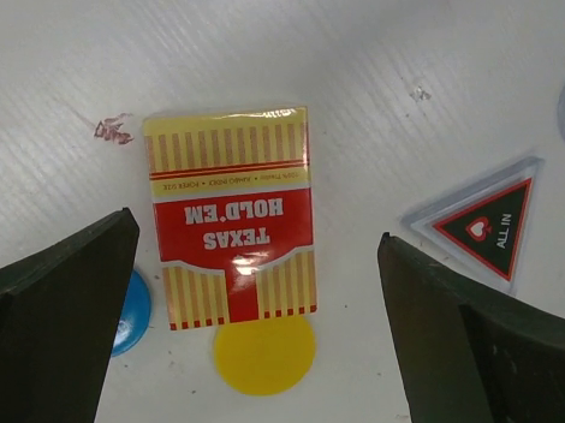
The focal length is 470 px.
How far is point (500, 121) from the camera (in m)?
0.224
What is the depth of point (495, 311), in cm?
8.6
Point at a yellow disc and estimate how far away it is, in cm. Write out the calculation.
Pixel: (262, 357)
Edge pixels: (215, 363), (314, 351)
Size in pixels = sqrt((314 - 215)**2 + (363 - 351)**2) = 100 px
Physical size ~ 4.9 cm
Distance from the camera = focal length * physical size / size in pixels = 470 * 4.9 / 100 = 23.0 cm
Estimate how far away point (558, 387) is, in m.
0.061
